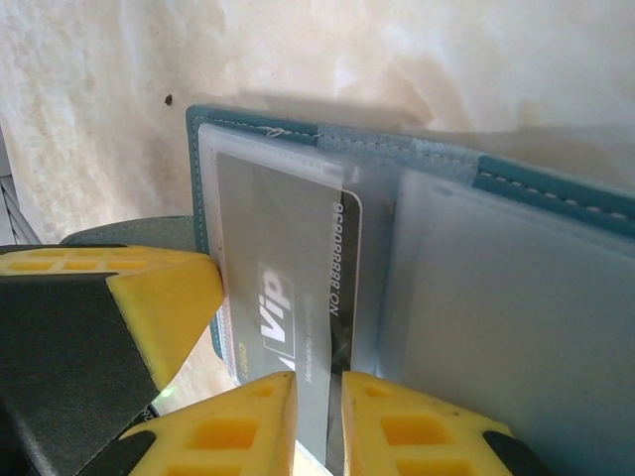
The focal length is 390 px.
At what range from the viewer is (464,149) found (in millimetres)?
72

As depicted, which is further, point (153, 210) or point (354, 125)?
point (153, 210)

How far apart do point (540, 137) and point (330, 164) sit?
0.039 m

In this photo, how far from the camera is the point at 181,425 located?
0.067m

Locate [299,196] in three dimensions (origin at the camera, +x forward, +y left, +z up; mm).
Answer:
(91, 4, 11)

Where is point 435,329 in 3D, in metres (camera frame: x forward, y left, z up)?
(0.078, -0.023, -0.018)

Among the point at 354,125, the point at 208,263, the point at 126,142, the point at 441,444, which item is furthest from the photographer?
the point at 126,142

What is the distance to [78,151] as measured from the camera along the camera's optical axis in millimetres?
224

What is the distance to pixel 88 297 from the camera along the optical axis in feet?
0.316

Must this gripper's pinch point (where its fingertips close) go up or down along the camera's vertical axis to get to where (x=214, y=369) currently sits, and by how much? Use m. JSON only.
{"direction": "down", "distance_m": 0.025}

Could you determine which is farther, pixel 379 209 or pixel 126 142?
pixel 126 142

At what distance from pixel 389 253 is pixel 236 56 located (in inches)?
2.86

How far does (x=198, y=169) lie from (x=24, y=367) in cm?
7.0

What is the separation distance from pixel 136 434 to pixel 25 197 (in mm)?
390

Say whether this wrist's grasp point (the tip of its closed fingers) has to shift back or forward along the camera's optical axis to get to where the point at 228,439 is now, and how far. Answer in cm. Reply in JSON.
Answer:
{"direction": "back", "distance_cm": 2.1}

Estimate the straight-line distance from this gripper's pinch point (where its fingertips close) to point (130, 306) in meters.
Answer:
0.053

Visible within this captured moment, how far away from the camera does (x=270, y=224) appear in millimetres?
102

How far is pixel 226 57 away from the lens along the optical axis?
0.372 feet

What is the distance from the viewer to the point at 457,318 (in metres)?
0.074

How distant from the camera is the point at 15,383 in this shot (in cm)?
9.2

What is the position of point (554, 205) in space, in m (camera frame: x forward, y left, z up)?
(0.060, -0.036, 0.006)

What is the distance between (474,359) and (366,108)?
2.24 inches

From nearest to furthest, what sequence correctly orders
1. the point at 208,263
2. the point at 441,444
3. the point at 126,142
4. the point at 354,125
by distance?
1. the point at 441,444
2. the point at 354,125
3. the point at 208,263
4. the point at 126,142

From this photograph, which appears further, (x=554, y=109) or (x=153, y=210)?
(x=153, y=210)

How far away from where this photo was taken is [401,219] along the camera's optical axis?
0.257ft

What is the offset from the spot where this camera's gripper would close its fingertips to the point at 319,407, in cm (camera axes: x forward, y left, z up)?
(1.3, 0.0, -1.0)

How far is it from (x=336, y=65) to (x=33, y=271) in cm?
9.3
